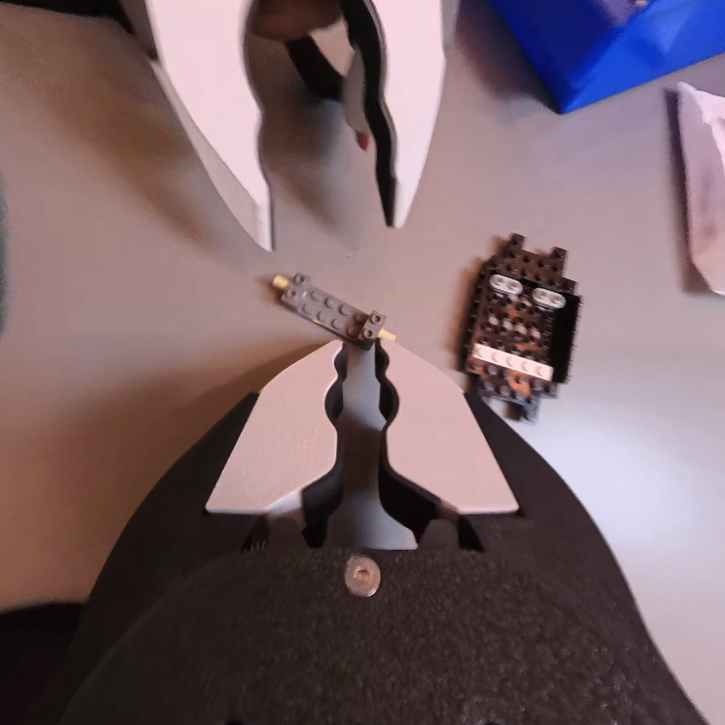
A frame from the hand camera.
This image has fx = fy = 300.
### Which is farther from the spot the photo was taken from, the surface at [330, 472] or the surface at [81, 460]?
surface at [81, 460]

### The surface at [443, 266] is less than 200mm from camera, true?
yes

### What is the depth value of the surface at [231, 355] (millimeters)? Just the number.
149

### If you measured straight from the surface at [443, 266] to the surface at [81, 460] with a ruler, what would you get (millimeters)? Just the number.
197

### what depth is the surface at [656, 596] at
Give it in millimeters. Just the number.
147

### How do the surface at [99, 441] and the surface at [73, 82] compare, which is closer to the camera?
surface at [99, 441]

